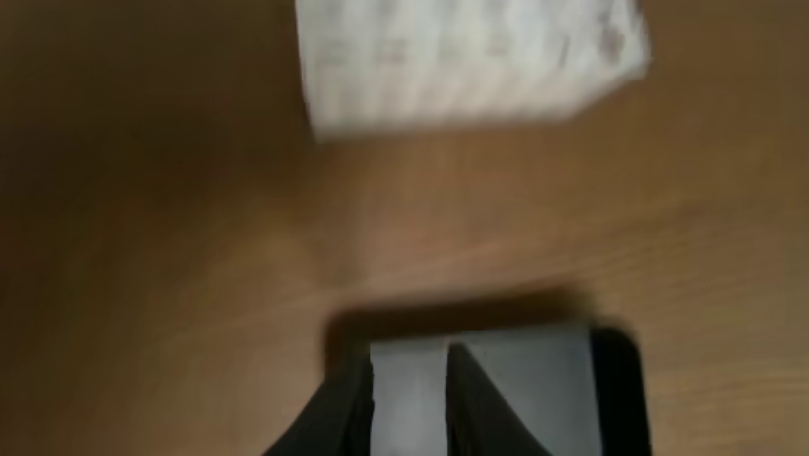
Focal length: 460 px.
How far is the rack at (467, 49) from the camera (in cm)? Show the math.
True size ~ 18.5 cm
Opposite edges: (297, 47), (642, 17)
Size in pixels = sqrt((642 - 297)**2 + (47 - 17)**2) = 346 px
Distance from the camera = focal length * true size / size in pixels = 460 * 18.5 / 346 = 24.6 cm
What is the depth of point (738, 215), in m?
0.34
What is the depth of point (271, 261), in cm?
29.3
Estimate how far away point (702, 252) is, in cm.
33.4
